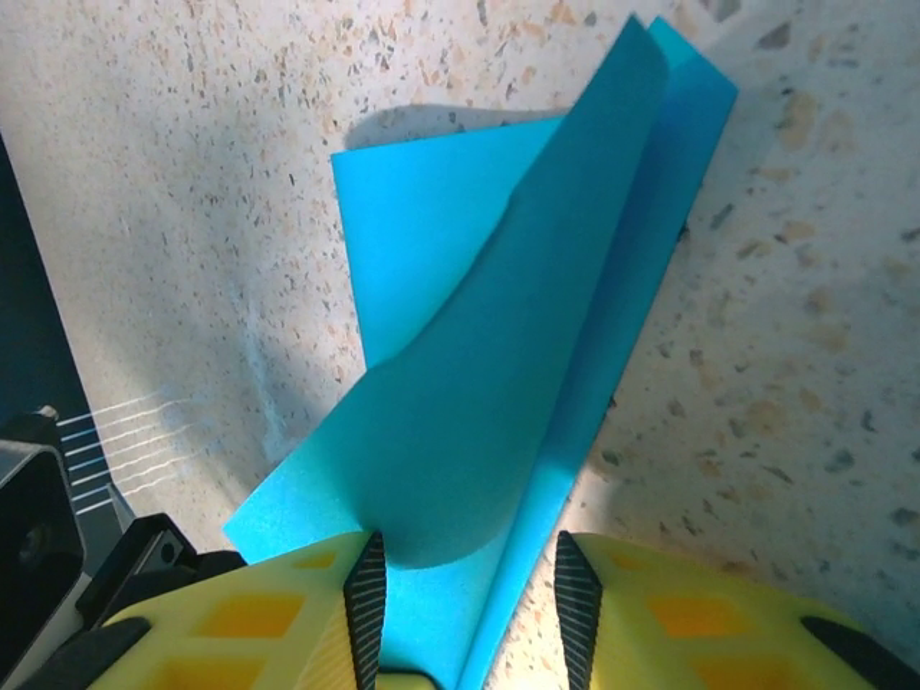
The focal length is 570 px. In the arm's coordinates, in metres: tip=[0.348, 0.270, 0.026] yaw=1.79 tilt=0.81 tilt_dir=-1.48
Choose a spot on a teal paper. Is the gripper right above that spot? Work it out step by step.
Teal paper: pixel (503, 309)
Where the gripper would land: (485, 549)
Gap right in the image ≈ 0.007 m
Gap up in the image ≈ 0.044 m
Image right, in the arm's axes = (cos(yaw), sin(yaw)) = (cos(1.79), sin(1.79)) = (-0.217, 0.976)
Image up, in the arm's axes = (-sin(yaw), cos(yaw)) = (-0.976, -0.217)
Move = gap right * image right + gap up * image up = 0.007 * (-0.217, 0.976) + 0.044 * (-0.976, -0.217) = (-0.044, -0.003) m
Goal = tip + move = (0.348, 0.270) + (-0.044, -0.003) = (0.304, 0.267) m
Distance to move = sqrt((-0.044)^2 + (-0.003)^2) = 0.044 m
Lined up (within 0.02 m)? 0.044 >= 0.02, so no
